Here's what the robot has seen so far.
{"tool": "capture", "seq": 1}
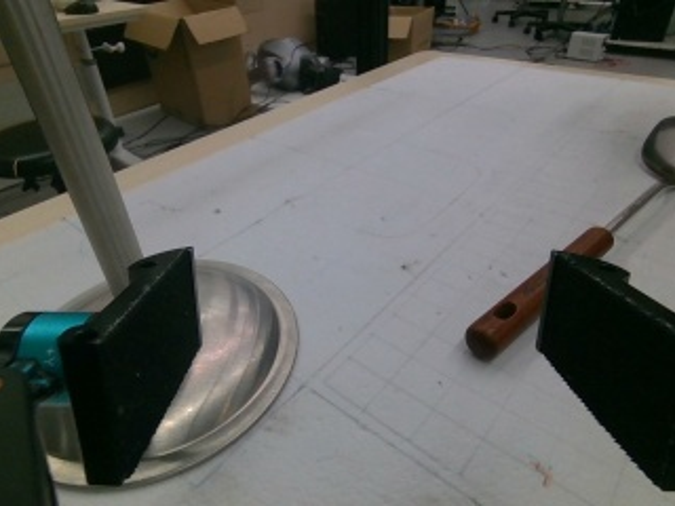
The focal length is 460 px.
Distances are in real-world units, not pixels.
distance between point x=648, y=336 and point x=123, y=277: 195mm
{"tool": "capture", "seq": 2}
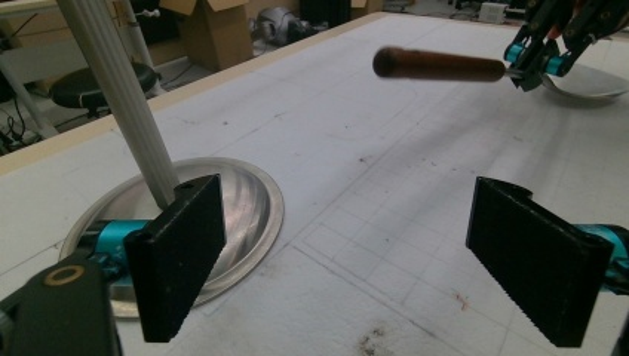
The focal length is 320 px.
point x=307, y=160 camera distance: 282mm
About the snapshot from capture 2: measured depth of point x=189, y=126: 341mm
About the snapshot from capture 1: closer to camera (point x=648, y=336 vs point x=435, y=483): point x=648, y=336
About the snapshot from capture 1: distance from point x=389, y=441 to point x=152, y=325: 144mm
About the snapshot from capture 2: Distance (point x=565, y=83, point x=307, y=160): 333mm
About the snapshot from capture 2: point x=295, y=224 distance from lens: 223mm
